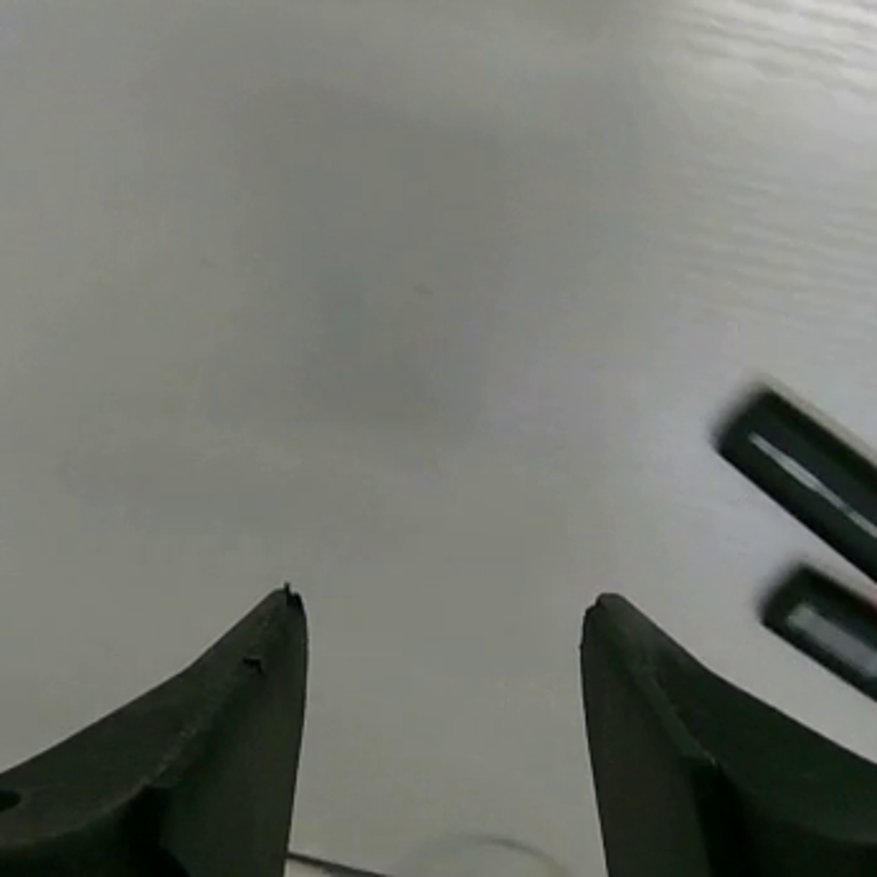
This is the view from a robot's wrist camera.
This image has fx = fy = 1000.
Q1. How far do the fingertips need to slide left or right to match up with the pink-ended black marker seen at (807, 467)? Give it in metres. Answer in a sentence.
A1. I need to move sideways to line up with the pink-ended black marker seen at (807, 467), and the move is 0.101 metres right.

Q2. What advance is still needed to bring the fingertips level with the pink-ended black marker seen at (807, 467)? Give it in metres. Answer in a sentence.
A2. Projected onto the approach axis, the distance from the fingertips to the pink-ended black marker seen at (807, 467) comes to 0.101 metres.

